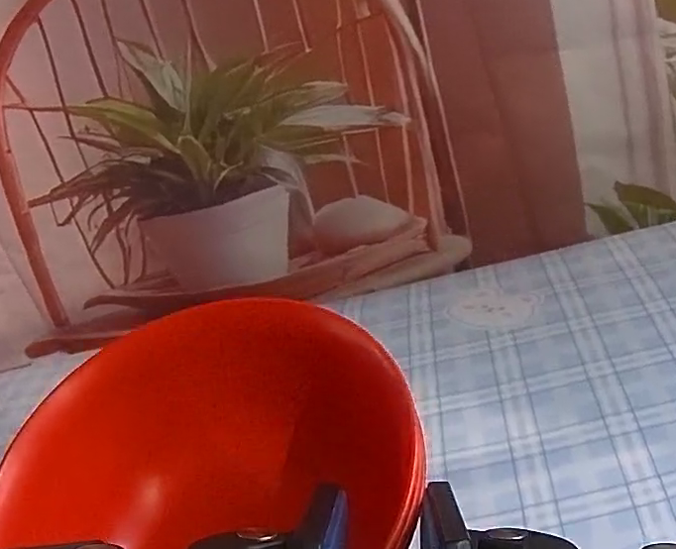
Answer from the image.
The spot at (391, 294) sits 57 cm from the camera.
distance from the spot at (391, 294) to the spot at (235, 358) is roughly 38 cm
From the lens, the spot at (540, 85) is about 61 cm away.
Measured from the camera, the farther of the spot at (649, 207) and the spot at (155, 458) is the spot at (649, 207).
